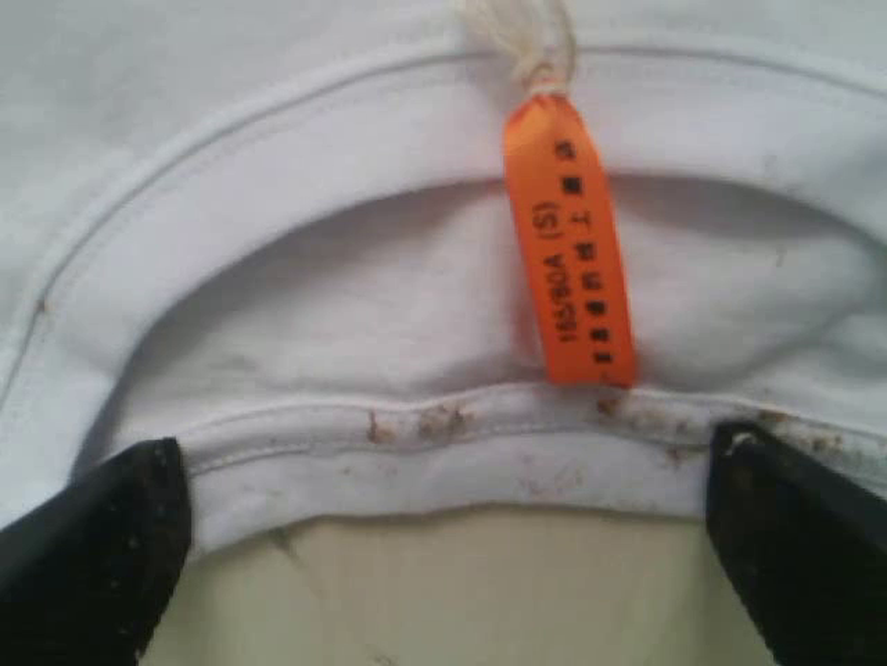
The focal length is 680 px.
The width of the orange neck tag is 1.3 cm.
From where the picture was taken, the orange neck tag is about 8.8 cm away.
